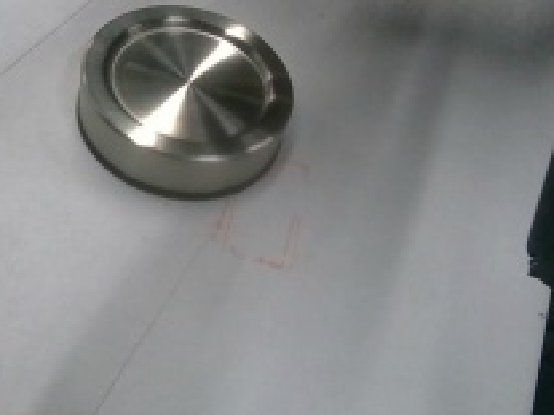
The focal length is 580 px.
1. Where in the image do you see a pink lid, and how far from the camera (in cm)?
No pink lid visible.
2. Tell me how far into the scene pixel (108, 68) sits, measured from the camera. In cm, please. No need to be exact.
18
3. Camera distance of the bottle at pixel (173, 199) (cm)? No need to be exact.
Bottle not found.
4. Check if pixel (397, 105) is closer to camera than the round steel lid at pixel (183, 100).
Nope.
